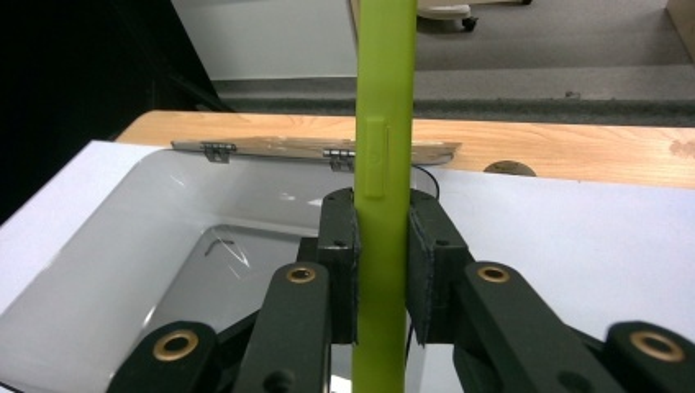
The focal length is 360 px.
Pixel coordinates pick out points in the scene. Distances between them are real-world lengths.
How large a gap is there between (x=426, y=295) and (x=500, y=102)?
4.648 feet

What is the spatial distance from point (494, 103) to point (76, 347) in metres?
1.383

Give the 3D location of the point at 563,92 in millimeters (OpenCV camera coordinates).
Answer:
(790, -381, 1285)

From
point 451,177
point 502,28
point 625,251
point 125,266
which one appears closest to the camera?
point 625,251

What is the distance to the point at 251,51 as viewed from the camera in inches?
60.27

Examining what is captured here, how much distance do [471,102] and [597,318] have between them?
1251 mm

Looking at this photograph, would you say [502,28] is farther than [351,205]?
Yes

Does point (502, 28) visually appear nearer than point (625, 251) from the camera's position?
No

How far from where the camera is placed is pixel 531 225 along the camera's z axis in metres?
0.280

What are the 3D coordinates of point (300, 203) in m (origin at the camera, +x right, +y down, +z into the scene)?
(-0.044, 0.007, 0.345)

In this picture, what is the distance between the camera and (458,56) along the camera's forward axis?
1.562 metres

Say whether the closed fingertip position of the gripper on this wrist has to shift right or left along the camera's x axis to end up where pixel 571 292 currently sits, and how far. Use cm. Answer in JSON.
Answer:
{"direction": "right", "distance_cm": 14.5}

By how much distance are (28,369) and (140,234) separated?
10.5 cm

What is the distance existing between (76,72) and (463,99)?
138.8cm

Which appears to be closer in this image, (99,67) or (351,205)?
(351,205)

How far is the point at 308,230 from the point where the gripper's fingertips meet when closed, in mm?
215

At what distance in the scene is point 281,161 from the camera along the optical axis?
0.253 metres

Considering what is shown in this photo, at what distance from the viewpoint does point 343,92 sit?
1.554 metres

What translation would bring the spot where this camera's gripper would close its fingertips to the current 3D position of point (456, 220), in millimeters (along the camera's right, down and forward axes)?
(83, 11, 185)

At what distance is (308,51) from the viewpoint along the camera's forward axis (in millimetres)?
1453

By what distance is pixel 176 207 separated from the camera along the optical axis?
31.2 centimetres

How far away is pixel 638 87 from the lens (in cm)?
123.1

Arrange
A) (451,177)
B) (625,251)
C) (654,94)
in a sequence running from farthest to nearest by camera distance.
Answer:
(654,94)
(451,177)
(625,251)

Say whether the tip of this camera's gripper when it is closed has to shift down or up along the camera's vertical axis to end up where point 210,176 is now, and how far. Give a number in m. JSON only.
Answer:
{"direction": "up", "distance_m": 0.026}

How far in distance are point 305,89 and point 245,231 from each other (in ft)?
4.498

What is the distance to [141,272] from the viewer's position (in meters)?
0.287

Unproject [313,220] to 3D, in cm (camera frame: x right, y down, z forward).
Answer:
(-3.0, 2.1, 32.8)
